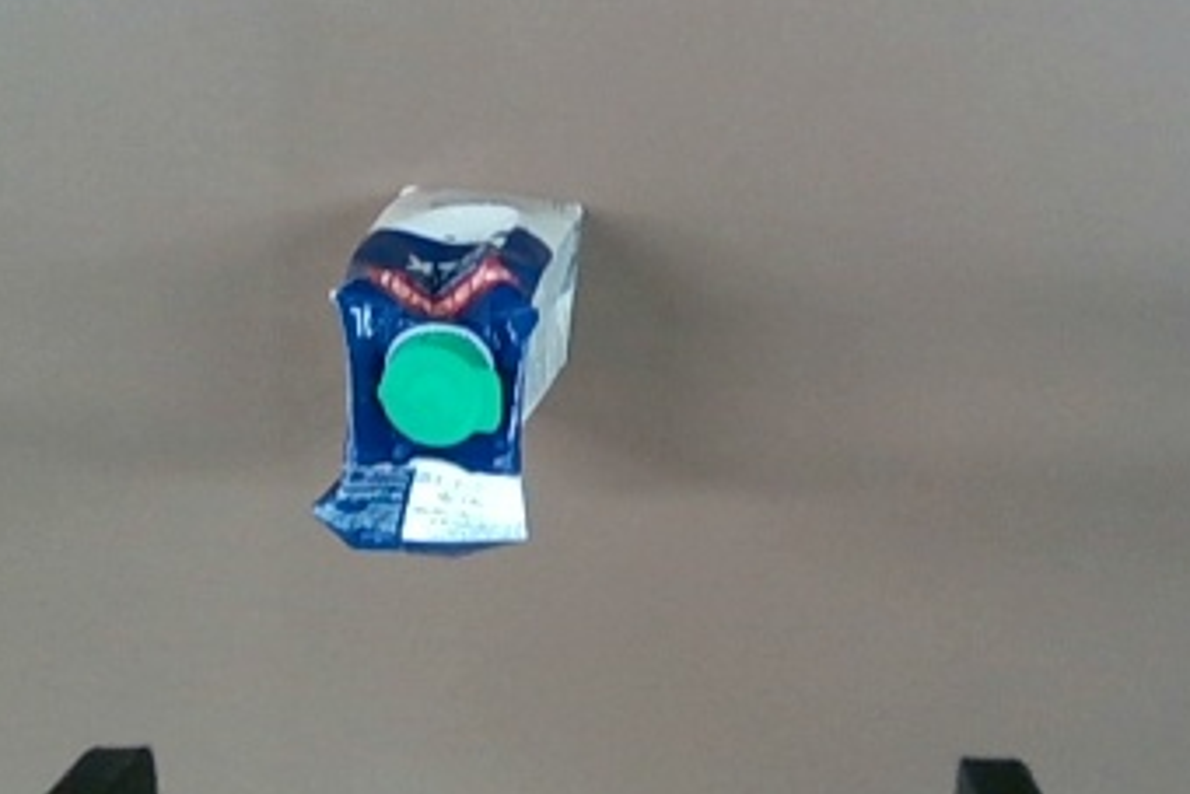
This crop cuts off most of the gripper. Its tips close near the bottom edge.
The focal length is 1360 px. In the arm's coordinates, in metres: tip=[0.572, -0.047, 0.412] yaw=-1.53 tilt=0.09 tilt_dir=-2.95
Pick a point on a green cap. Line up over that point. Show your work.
Green cap: pixel (435, 390)
Where the gripper would land: (610, 242)
Gap right in the image ≈ -0.047 m
Gap up in the image ≈ -0.010 m
Image right, in the arm's axes = (cos(yaw), sin(yaw)) = (cos(-1.53), sin(-1.53)) = (0.041, -0.999)
Image up, in the arm's axes = (-sin(yaw), cos(yaw)) = (0.999, 0.041)
Move = gap right × image right + gap up × image up = -0.047 × (0.041, -0.999) + (-0.010) × (0.999, 0.041) = (-0.012, 0.047) m
Target = tip + move = (0.572, -0.047) + (-0.012, 0.047) = (0.560, 0.000) m
Length of the move = √((-0.012)² + 0.047²) = 0.049 m
Lined up before the move (within 0.02 m)? 0.049 ≥ 0.02, so no
